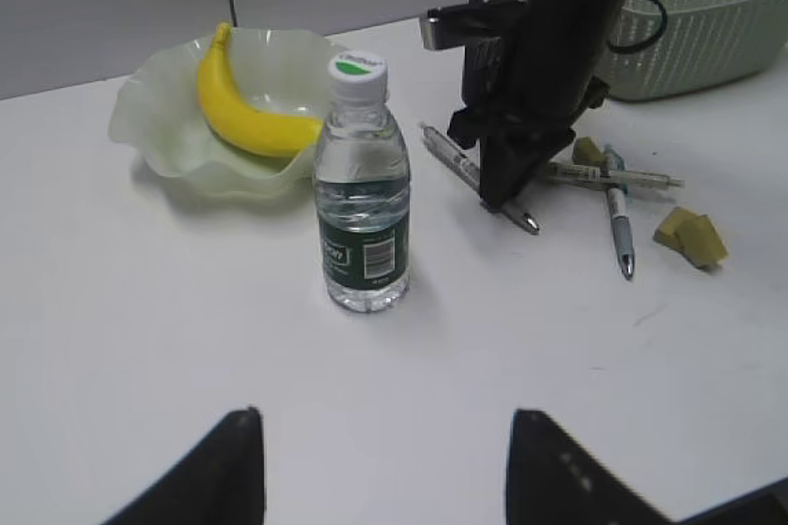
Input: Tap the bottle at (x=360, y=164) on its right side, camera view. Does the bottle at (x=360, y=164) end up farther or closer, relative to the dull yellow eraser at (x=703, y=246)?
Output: Farther
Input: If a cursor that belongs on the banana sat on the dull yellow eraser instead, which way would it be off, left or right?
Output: Right
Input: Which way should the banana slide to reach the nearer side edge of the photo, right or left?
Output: Left
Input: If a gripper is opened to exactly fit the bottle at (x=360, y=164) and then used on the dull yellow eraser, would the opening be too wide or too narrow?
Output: Too wide
